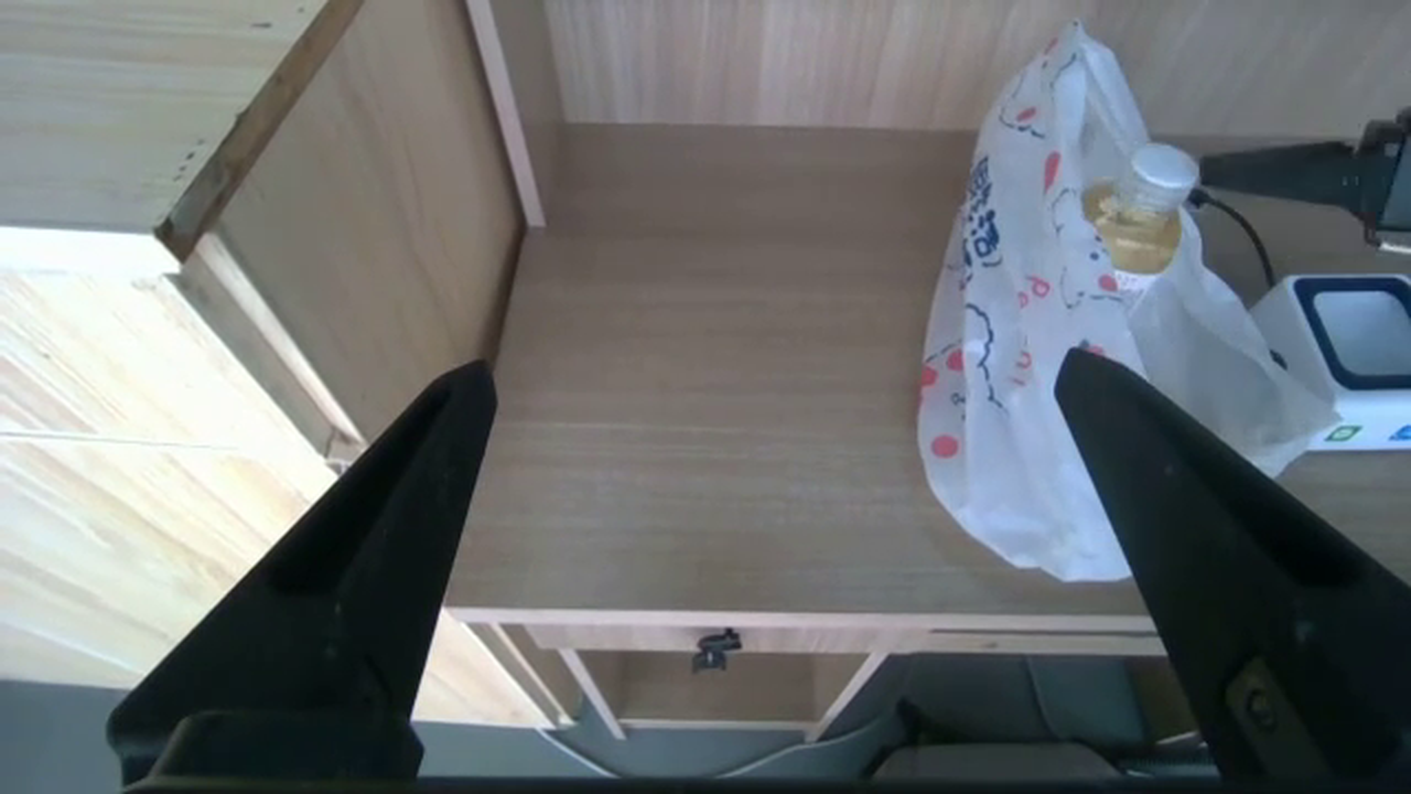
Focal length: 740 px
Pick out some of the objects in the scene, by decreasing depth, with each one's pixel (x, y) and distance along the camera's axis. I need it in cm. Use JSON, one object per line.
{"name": "white electronic device", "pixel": [1345, 338], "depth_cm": 49.4}
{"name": "white plastic bag", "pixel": [1026, 281], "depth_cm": 45.0}
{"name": "plastic bottle", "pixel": [1136, 217], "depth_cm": 41.7}

